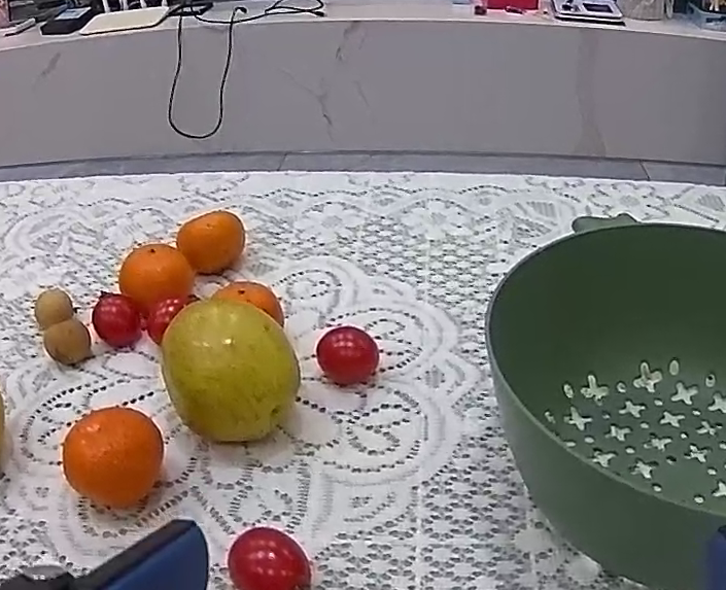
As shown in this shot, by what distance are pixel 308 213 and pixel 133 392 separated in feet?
0.729

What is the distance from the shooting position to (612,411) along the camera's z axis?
1.206 ft

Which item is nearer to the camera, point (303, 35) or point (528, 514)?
point (528, 514)

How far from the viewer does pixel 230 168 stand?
1.705 metres

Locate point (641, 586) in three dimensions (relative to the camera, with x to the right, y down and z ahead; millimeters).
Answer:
(113, 120, 288)

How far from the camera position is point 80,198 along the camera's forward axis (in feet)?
2.080

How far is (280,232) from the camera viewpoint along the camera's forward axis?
55.8cm

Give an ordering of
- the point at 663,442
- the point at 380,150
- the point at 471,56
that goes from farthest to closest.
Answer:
the point at 380,150 → the point at 471,56 → the point at 663,442

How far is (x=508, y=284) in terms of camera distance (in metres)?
0.330

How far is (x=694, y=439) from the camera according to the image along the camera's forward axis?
0.352m

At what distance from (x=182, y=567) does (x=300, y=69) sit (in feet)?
5.289

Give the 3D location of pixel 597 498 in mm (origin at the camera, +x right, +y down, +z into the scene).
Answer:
(78, 68, 244)

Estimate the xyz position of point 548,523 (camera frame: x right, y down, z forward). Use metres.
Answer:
(0.080, 0.100, 0.320)

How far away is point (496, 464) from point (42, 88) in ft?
5.559

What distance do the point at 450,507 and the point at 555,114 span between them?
1438 mm

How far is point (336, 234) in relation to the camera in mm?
551

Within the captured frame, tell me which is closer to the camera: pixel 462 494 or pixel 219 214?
pixel 462 494

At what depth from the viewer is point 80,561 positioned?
0.314 meters

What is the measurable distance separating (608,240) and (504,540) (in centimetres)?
15.5

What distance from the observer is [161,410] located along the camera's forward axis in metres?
0.399

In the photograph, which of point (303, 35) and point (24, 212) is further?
point (303, 35)

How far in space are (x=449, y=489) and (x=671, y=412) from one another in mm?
125

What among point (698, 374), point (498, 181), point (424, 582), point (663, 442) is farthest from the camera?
point (498, 181)
